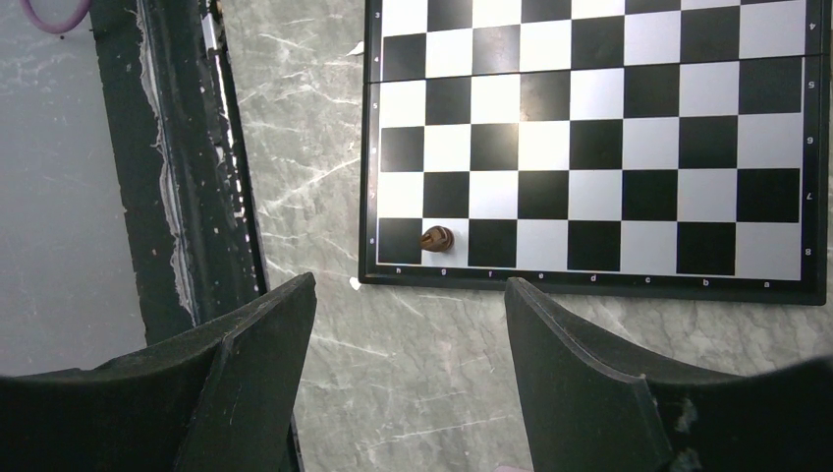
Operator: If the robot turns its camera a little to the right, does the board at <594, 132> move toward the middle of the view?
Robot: yes
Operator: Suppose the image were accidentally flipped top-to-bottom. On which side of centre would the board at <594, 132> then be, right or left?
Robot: right
